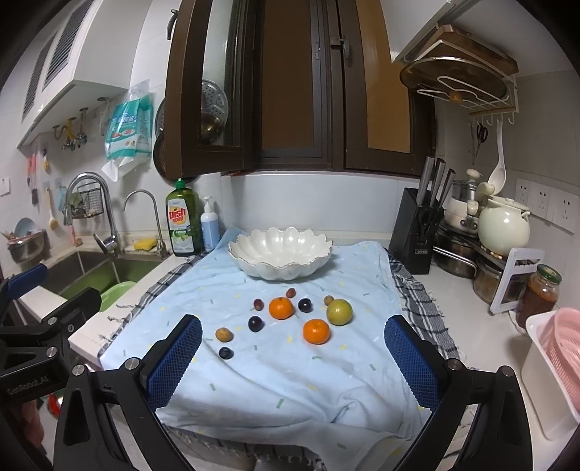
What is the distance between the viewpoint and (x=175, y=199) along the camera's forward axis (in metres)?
0.622

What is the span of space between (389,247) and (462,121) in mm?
543

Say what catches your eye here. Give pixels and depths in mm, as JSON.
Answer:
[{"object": "pale blue patterned cloth", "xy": [290, 380], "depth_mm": 274}, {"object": "round yellow-green citrus", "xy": [339, 312], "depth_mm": 381}, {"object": "white scalloped ceramic bowl", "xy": [281, 257], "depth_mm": 667}]

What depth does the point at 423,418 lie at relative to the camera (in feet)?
0.623

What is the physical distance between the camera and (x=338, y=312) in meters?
0.381

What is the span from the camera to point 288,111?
29.25 inches

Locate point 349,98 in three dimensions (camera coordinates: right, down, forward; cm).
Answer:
(19.5, -52.3, 62.6)

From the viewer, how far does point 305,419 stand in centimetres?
21.7

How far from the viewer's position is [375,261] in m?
0.628

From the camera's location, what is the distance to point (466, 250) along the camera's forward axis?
1.654ft

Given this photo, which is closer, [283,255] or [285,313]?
[285,313]

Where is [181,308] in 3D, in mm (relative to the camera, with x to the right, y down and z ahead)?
(-240, 129, 427)

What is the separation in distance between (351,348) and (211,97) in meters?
0.805

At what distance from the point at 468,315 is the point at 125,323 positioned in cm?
76.0

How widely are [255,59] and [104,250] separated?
3.202 ft

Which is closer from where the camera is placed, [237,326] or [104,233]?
[237,326]

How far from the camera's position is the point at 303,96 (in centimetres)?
71.2

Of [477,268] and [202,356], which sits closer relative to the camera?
[202,356]
